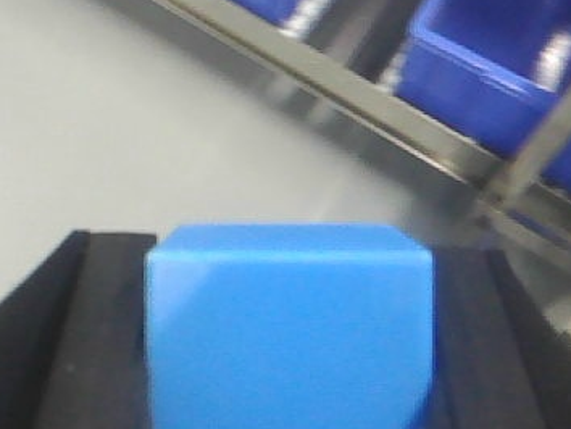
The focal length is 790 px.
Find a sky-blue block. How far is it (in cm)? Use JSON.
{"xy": [289, 331], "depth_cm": 9.9}
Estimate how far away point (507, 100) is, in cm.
106.7
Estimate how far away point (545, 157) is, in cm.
104.9
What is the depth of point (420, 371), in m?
0.099
